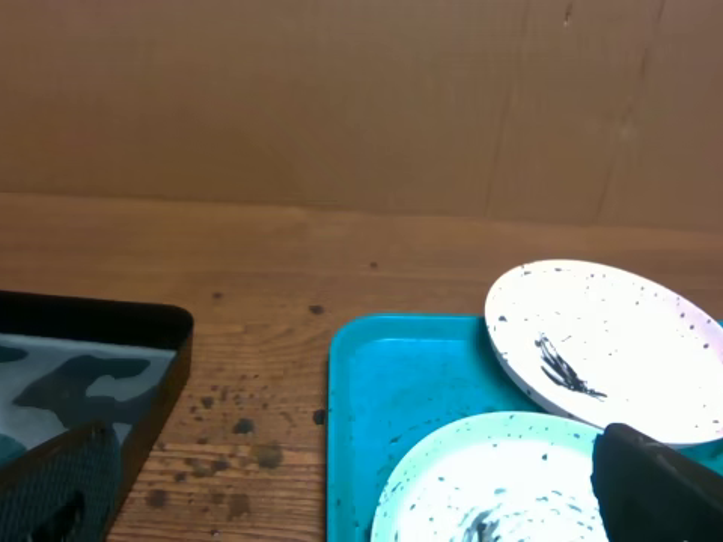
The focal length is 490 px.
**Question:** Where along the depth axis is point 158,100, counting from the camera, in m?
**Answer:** 0.540 metres

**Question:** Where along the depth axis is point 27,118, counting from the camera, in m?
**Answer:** 0.549 metres

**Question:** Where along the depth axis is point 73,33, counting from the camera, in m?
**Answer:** 0.506 metres

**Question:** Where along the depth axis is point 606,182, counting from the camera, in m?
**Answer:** 0.588 metres

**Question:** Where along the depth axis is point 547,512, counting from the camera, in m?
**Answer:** 0.261 metres

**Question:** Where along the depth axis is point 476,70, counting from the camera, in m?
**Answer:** 0.526 metres

